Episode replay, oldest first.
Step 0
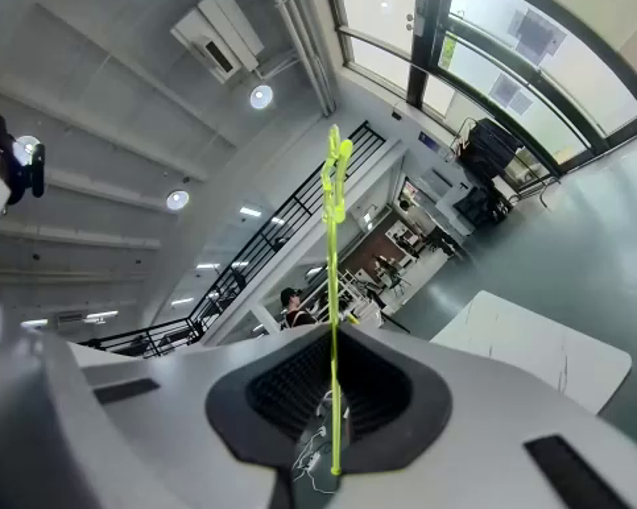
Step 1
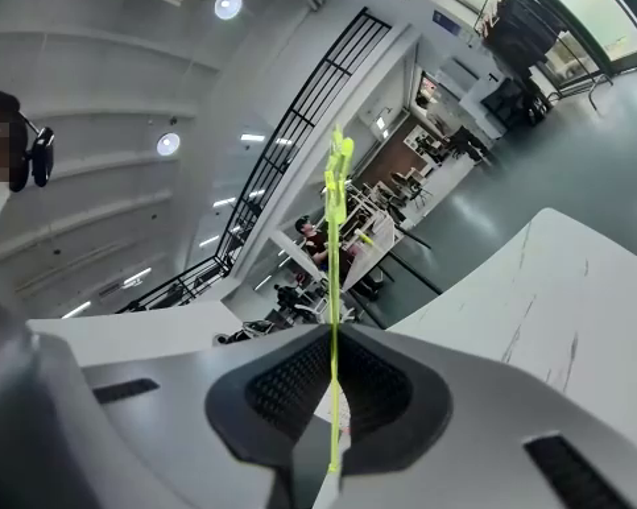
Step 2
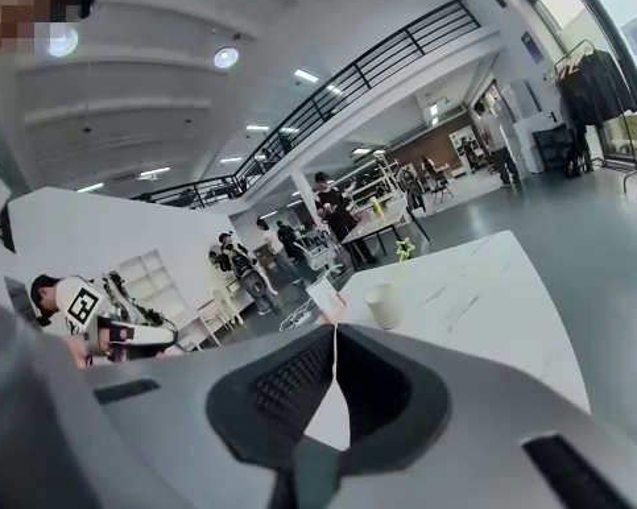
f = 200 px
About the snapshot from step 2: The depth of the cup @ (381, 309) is 0.5 m.
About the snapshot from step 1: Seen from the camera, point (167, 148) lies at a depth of 3.4 m.
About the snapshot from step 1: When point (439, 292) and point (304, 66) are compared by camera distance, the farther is point (304, 66).
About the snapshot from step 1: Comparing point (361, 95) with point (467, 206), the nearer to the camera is point (467, 206).
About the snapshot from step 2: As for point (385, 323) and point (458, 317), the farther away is point (385, 323).
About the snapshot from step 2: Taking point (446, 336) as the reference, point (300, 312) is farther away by 2.5 m.
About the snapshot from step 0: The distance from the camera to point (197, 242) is 6.1 m.
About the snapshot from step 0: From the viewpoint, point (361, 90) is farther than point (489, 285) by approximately 1.5 m.
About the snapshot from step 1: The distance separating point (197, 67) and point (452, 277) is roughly 6.5 m.
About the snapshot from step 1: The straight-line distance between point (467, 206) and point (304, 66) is 4.4 m.
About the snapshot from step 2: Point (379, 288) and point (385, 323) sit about 0.1 m from each other.
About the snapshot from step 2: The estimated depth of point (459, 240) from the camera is 2.3 m.
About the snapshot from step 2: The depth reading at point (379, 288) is 0.5 m.
